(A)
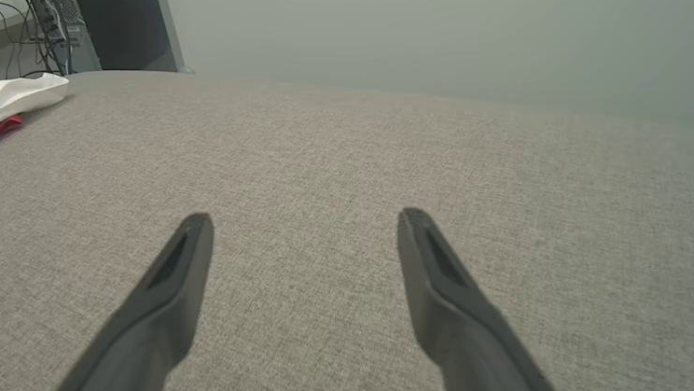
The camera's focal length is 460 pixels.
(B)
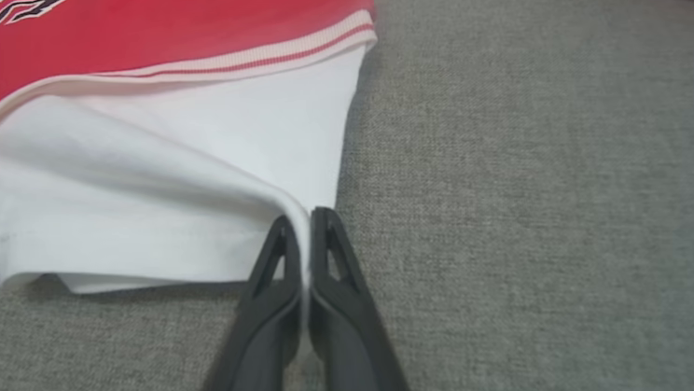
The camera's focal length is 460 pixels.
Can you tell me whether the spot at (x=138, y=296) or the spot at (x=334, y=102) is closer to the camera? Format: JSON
{"value": "spot at (x=138, y=296)"}

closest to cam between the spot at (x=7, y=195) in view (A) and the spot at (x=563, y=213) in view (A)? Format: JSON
{"value": "spot at (x=563, y=213) in view (A)"}

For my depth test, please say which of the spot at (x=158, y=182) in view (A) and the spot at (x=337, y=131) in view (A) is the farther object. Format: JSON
{"value": "spot at (x=337, y=131) in view (A)"}

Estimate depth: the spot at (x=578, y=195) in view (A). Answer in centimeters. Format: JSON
{"value_cm": 25.7}

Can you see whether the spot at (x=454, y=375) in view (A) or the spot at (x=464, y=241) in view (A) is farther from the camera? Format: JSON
{"value": "spot at (x=464, y=241) in view (A)"}

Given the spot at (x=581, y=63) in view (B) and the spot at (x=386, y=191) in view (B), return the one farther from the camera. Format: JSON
{"value": "spot at (x=581, y=63) in view (B)"}

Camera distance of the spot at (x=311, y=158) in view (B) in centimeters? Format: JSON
{"value_cm": 13.2}

